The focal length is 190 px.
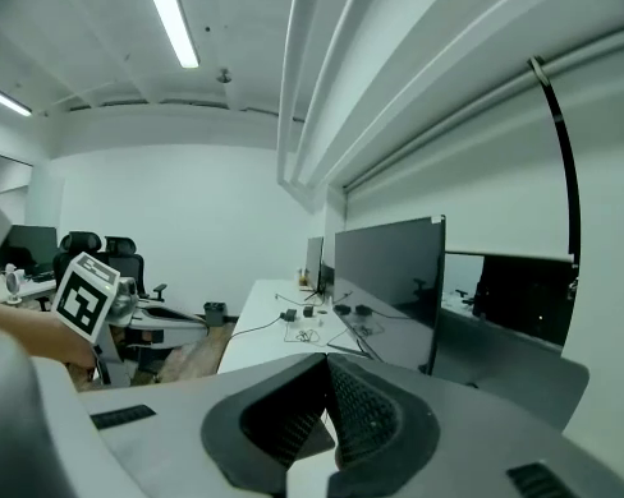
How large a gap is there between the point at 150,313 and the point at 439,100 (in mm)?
1105

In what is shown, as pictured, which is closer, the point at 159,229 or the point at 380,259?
the point at 380,259

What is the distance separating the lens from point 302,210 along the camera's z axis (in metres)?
2.841

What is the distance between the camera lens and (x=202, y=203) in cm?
257.3

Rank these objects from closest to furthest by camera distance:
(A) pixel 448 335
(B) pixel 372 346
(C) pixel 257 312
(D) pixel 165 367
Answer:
(A) pixel 448 335 < (B) pixel 372 346 < (C) pixel 257 312 < (D) pixel 165 367

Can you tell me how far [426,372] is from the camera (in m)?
0.284

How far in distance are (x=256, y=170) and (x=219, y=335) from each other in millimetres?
2337

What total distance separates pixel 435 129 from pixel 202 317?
3.268 metres

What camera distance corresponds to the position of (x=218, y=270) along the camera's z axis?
8.587 feet

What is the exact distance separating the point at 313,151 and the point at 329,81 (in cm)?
114.8

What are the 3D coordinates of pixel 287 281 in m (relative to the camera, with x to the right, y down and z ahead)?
(-0.285, 0.368, 2.165)

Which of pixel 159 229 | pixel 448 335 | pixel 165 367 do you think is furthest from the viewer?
pixel 159 229

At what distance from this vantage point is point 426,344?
295mm

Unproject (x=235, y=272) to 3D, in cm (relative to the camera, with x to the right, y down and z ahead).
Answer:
(-108.7, 32.9, 266.3)

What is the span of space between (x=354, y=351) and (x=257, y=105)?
360.4cm

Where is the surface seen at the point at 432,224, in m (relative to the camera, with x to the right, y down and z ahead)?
(0.208, -0.046, 0.299)

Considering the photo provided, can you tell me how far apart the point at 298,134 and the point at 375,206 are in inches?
89.89

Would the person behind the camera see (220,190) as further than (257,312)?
Yes

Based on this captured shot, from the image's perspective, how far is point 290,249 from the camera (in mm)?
2805

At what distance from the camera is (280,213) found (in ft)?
9.123

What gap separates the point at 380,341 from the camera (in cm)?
46.1

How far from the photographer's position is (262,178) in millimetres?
2736

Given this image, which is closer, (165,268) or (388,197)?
(388,197)
